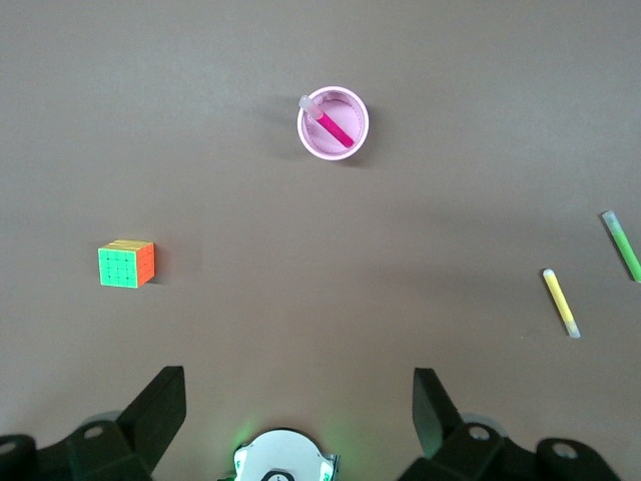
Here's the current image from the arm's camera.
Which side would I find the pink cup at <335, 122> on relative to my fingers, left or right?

right

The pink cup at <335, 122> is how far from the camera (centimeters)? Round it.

51 cm

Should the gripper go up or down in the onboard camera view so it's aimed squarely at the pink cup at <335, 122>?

up

